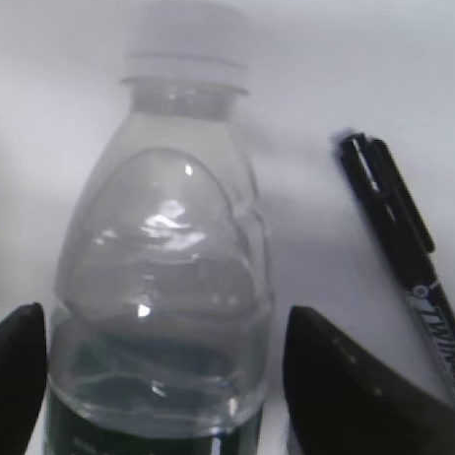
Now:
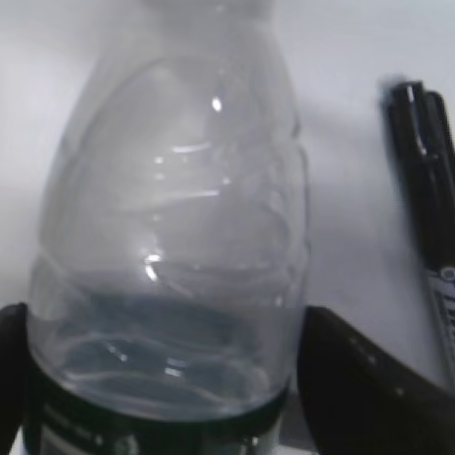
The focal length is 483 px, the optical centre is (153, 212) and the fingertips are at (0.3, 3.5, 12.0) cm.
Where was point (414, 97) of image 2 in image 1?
[360, 147]
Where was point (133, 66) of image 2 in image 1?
[127, 154]
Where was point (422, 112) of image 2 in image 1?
[369, 159]
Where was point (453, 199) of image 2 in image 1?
[411, 227]
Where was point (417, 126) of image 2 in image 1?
[366, 170]
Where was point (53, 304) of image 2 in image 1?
[69, 345]
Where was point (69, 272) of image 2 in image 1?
[83, 319]
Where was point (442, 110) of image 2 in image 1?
[388, 155]
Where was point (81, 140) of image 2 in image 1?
[88, 211]
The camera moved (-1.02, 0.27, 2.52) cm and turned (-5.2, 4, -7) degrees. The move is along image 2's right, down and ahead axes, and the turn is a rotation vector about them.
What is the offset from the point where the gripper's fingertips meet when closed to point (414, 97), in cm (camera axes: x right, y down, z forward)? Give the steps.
Same point in image 1: (360, 147)
Lens distortion: small
With the camera's turn undone = (360, 147) rotated by (5.2, -4, 7) degrees = (333, 128)
Disparity in x = 333 − 414 = -81 px
Pixels from centre = 333 − 153 = 180 px
Depth = (focal length × move right − pixels from centre × move ahead) ÷ disparity = (483 × (-1.02) − 180 × 2.52) ÷ (-81) = (-492.66 − 453.6) ÷ (-81) = -946.26 ÷ (-81) = 11.7 cm
Right of the camera = (x − centre x) × depth ÷ focal length = (414 − 153) × 11.7 ÷ 483 = 6.3 cm
Down from the camera = (y − centre y) × depth ÷ focal length = (97 − 212) × 11.7 ÷ 483 = -2.8 cm
From the fingertips = (right, down, depth) − fingertips = (6.3, -2.8, 11.7) − (0.3, 3.5, 12.0) = (6.0, -6.3, -0.3) cm
Would the fingertips close on that exact spot? no
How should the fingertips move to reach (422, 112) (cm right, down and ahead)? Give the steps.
Same point in image 1: (369, 159)
Lens distortion: small
With the camera's turn undone = (369, 159) rotated by (5.2, -4, 7) degrees = (339, 141)
Disparity in x = 339 − 422 = -83 px
Pixels from centre = 339 − 153 = 186 px
Depth = (focal length × move right − pixels from centre × move ahead) ÷ disparity = (483 × (-1.02) − 186 × 2.52) ÷ (-83) = (-492.66 − 468.72) ÷ (-83) = -961.38 ÷ (-83) = 11.6 cm
Right of the camera = (x − centre x) × depth ÷ focal length = (422 − 153) × 11.6 ÷ 483 = 6.5 cm
Down from the camera = (y − centre y) × depth ÷ focal length = (112 − 212) × 11.6 ÷ 483 = -2.4 cm
From the fingertips = (right, down, depth) − fingertips = (6.5, -2.4, 11.6) − (0.3, 3.5, 12.0) = (6.2, -5.9, -0.4) cm
Would the fingertips close on that exact spot? no
